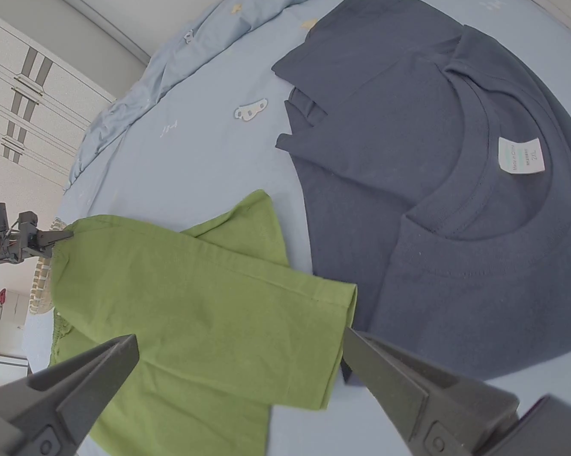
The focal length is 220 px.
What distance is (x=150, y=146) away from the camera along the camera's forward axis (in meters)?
0.406

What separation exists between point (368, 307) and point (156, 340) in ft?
0.616

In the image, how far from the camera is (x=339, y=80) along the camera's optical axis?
0.710 ft

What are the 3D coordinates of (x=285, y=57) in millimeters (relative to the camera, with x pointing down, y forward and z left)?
(-250, 281, -11)

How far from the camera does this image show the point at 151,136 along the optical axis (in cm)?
42.9

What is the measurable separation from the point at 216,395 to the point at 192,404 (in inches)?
1.14

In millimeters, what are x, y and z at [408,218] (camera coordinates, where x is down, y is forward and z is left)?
(-6, 137, -79)

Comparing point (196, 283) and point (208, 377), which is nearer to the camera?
point (208, 377)

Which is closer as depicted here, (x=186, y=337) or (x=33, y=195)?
(x=186, y=337)

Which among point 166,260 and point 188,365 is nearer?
point 188,365

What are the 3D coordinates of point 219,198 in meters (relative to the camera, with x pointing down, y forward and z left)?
(-0.034, 0.240, 0.073)

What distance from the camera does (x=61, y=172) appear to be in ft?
4.517

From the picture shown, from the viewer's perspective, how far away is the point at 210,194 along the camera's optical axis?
0.251 m

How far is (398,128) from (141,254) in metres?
0.288

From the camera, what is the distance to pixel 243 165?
24.4 cm

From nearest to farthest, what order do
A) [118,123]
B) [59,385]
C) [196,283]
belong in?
1. [59,385]
2. [196,283]
3. [118,123]

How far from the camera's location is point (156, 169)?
1.139 ft

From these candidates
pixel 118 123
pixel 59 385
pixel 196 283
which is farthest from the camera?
pixel 118 123

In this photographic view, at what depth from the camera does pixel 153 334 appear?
178 mm

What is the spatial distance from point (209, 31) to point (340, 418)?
2.436 feet

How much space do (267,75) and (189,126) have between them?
0.532ft

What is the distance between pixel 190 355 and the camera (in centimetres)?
16.2

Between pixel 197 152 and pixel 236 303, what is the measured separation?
0.234m
